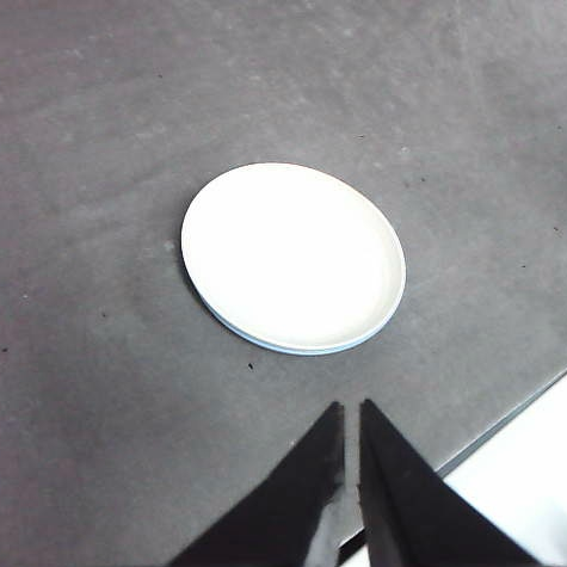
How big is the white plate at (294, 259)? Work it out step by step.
Physical size ≈ 20.9 cm
Edge pixels: (190, 208), (394, 310)
Apparent size = sqrt((394 - 190)^2 + (310 - 208)^2) = 228 px
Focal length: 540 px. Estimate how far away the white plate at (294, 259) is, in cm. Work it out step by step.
Distance = focal length * physical size / apparent size = 540 * 20.9 / 228 = 49.5 cm
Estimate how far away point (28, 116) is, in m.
0.521
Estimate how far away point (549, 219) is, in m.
0.634
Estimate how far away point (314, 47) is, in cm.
68.7
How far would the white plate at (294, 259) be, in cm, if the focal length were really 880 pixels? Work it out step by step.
Distance = focal length * physical size / apparent size = 880 * 20.9 / 228 = 80.7 cm
